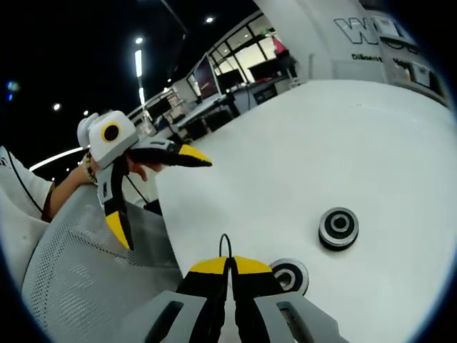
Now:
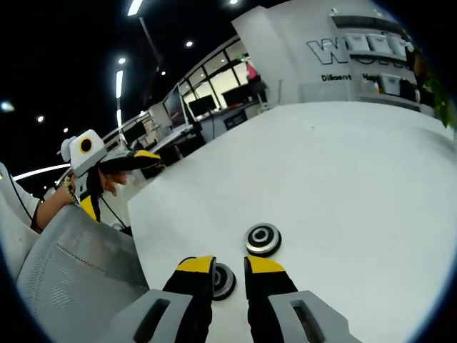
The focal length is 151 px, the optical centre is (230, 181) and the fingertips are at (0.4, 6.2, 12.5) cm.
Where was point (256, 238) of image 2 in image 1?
[335, 226]
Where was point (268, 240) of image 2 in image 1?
[348, 231]
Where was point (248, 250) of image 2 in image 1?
[322, 240]
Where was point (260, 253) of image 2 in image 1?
[338, 246]
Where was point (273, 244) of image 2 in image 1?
[353, 236]
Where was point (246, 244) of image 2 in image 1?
[322, 233]
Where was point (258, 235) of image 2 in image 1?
[337, 223]
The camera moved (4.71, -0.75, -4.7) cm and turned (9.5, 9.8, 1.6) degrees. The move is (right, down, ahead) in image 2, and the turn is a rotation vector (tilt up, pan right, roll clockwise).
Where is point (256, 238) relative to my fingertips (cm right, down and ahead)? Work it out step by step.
Same point in image 1: (335, 226)
Lens distortion: too large to triangulate
Estimated depth ≈ 16.4 cm
Right of the camera ≈ 3.1 cm
Down from the camera ≈ 6.5 cm
From the fingertips = (right, down, depth) − fingertips = (3.1, 6.5, 16.4) − (0.4, 6.2, 12.5) = (2.7, 0.3, 3.9) cm
If I closed now, would that point be between the fingertips? no
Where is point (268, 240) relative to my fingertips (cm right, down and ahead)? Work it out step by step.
Same point in image 1: (348, 231)
Lens distortion: too large to triangulate
Estimated depth ≈ 15.6 cm
Right of the camera ≈ 4.2 cm
Down from the camera ≈ 6.5 cm
From the fingertips = (right, down, depth) − fingertips = (4.2, 6.5, 15.6) − (0.4, 6.2, 12.5) = (3.8, 0.3, 3.1) cm
If I closed now, would that point be between the fingertips? no
